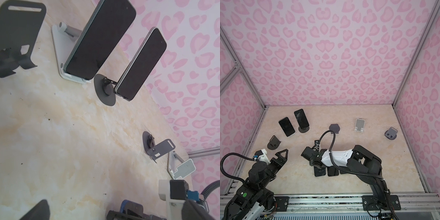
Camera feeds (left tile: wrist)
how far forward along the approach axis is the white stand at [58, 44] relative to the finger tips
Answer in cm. 26.2 centimetres.
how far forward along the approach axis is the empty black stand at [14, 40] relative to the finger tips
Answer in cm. 13.1 centimetres.
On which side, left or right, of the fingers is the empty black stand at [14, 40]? Left.
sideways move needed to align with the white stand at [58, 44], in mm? Left 109 millimetres.
